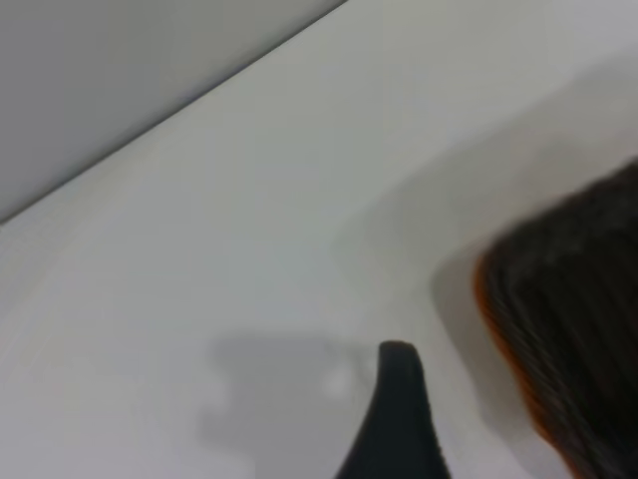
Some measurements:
Prompt: Compute the depth of the spot at pixel column 266, row 370 in camera coordinates. Give it in centimetres.
Response: Roughly 51.4 cm.

Prompt: how far away is the spot at pixel column 239, row 130 from the camera in this shot
Give it in centimetres.
Response: Roughly 55.6 cm.

Prompt: Find the distance between the spot at pixel column 339, row 424 and the camera. Give it in centimetres.
Response: Roughly 50.6 cm.

Prompt: How far away from the viewer does the spot at pixel column 474, row 90 sit, in centimetres?
Response: Roughly 56.1 cm.

